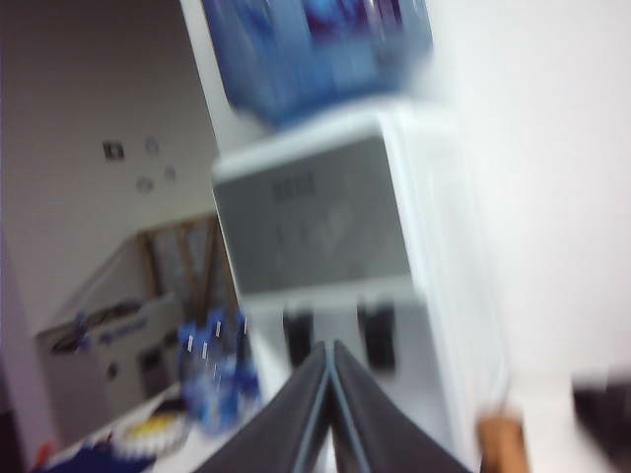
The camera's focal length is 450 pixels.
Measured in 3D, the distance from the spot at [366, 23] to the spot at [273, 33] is 10.9 cm.
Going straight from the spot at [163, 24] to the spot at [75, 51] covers 65.9 cm.
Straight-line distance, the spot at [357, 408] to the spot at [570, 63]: 65.5 cm.
